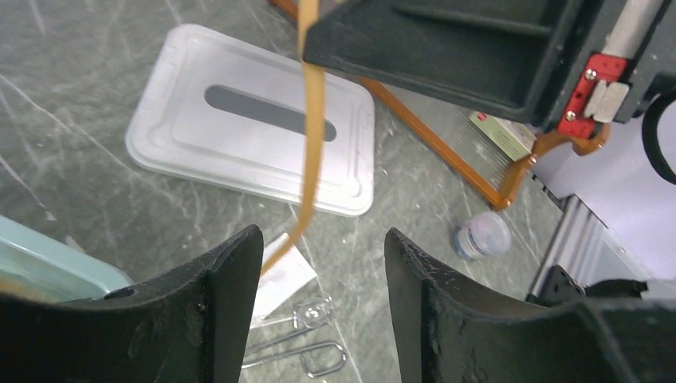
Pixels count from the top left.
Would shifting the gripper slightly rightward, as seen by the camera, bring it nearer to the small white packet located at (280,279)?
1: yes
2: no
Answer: 2
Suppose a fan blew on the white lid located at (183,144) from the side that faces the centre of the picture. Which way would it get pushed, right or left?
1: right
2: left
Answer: 2
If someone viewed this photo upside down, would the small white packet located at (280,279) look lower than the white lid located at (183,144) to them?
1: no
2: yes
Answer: 1
